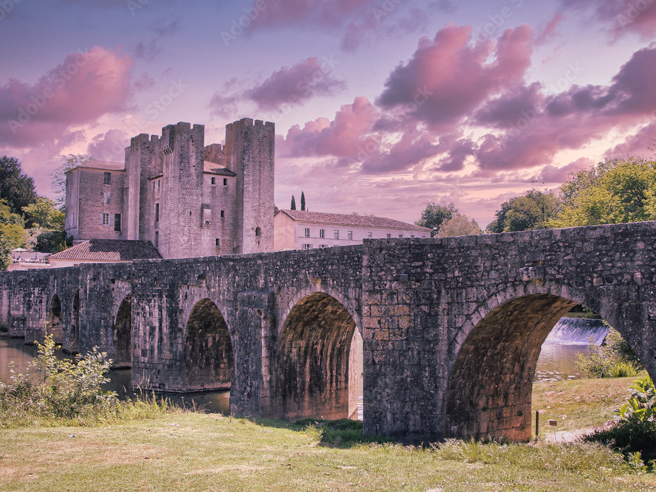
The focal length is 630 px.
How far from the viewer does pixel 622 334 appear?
936 centimetres

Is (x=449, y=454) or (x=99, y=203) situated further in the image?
(x=99, y=203)

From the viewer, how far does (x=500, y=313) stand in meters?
11.6

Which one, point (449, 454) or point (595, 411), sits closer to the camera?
point (449, 454)

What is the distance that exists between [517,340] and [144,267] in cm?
1769

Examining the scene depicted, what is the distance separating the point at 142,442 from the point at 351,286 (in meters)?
5.61

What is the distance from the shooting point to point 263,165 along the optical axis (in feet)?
178

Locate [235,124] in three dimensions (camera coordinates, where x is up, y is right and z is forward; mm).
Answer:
(10459, -7985, 54238)

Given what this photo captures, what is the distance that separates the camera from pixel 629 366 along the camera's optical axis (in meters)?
19.0

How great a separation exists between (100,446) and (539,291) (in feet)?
27.3

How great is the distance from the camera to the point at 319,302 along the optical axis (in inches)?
667

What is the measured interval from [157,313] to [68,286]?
14386mm

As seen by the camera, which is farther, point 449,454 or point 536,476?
point 449,454

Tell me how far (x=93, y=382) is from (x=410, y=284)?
8.47 m

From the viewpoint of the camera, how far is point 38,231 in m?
70.7

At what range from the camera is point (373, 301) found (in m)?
12.9

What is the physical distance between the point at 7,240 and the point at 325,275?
49.7 metres

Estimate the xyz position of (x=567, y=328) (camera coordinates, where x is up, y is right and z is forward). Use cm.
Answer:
(-520, 1509, 3937)

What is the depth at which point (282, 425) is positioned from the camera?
50.6ft

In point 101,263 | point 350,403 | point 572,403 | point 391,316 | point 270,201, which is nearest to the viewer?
point 391,316

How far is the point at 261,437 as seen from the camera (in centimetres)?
1330

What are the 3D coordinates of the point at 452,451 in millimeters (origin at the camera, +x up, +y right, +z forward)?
(-3385, 2050, 10318)

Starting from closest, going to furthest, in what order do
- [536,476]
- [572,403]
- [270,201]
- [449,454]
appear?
[536,476] < [449,454] < [572,403] < [270,201]
